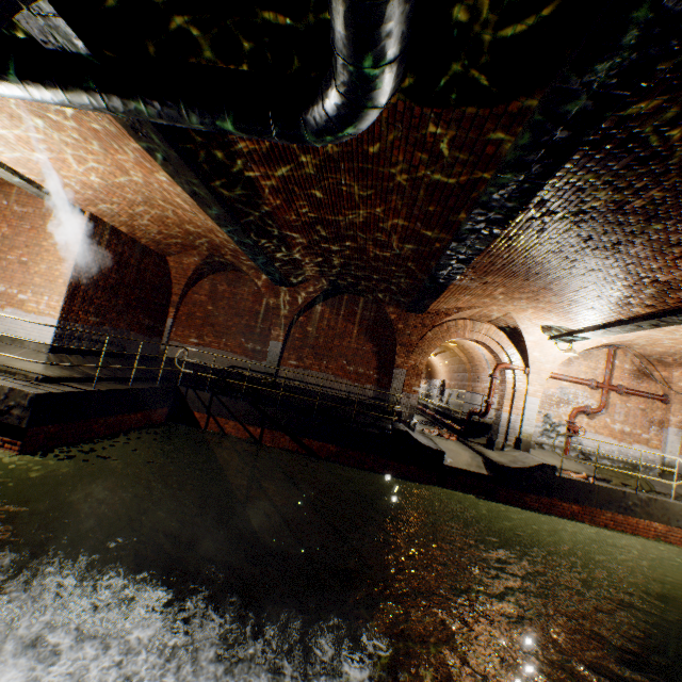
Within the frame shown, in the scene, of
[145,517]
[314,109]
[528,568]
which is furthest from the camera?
[145,517]

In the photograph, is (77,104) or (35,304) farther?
(35,304)

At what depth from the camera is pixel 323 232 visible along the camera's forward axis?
808cm

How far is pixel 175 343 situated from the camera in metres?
14.1

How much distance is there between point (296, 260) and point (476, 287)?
17.0ft

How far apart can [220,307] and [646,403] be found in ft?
55.1

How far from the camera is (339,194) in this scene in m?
6.18

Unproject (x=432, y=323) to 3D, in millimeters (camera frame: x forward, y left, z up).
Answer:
(12594, -3365, 649)

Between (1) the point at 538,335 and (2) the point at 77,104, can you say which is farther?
(1) the point at 538,335

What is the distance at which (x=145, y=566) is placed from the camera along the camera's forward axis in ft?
31.5

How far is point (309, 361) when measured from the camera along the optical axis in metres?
13.6

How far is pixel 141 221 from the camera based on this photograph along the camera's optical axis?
394 inches

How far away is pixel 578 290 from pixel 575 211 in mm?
3933

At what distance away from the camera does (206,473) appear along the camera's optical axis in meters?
11.2

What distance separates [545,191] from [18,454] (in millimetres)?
9847

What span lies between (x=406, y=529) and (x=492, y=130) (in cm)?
1071

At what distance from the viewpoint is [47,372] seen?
8047mm

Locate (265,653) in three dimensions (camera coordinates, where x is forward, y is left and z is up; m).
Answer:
(8.03, 1.77, -7.37)

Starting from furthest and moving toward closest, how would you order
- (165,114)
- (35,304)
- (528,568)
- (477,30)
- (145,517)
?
(145,517) → (528,568) → (35,304) → (165,114) → (477,30)

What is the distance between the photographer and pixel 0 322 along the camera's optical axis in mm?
9258

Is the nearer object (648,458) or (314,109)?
(314,109)

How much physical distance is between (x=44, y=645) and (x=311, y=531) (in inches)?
252

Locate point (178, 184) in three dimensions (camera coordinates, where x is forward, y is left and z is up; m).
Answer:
(6.14, 2.92, 2.81)
